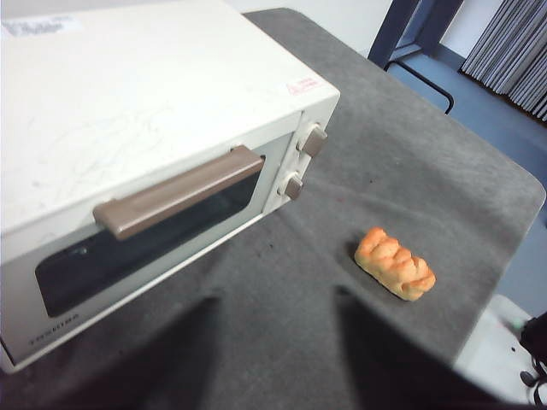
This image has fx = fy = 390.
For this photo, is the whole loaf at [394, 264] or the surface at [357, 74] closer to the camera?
the whole loaf at [394, 264]
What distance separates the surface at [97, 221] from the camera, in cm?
26.4 centimetres
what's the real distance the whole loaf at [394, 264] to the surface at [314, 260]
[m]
0.102 metres
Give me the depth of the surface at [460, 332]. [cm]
51.1 centimetres
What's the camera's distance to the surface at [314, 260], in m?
0.520 metres
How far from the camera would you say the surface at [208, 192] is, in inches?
11.5 inches
